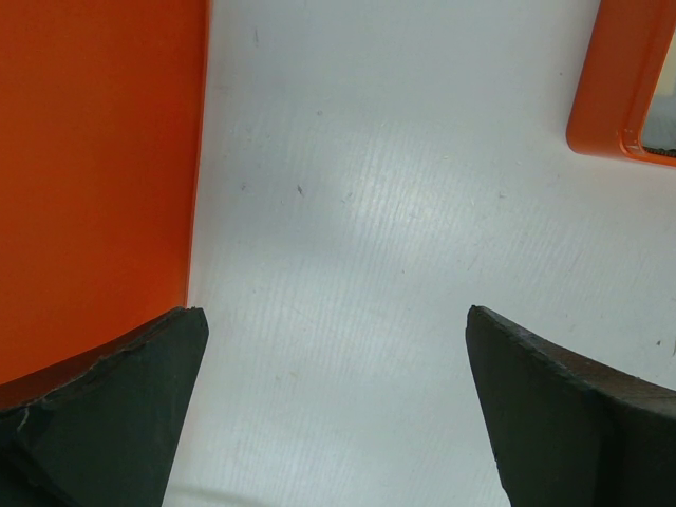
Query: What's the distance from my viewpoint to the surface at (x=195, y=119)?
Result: Around 26.5 centimetres.
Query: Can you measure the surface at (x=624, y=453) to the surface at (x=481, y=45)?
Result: Around 26.1 centimetres.
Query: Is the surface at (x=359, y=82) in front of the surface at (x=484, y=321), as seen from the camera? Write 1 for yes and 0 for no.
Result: 0
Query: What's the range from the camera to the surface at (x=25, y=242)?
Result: Around 27.1 centimetres.
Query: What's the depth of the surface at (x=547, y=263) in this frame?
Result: Around 31.7 centimetres.
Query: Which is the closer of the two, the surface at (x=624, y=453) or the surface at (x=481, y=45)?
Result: The surface at (x=624, y=453).
